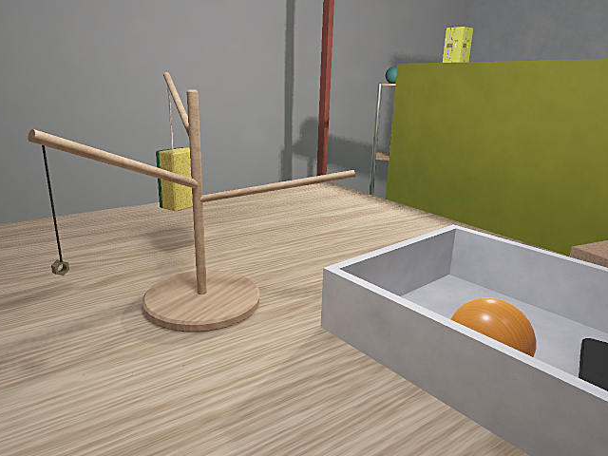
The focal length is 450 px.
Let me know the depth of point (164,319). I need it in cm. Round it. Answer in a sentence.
The photo places point (164,319) at a depth of 50 cm.
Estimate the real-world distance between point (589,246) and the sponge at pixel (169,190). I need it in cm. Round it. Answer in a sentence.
Point (589,246) and the sponge at pixel (169,190) are 57 cm apart.
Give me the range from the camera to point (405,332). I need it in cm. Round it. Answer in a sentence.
The range from the camera to point (405,332) is 42 cm.
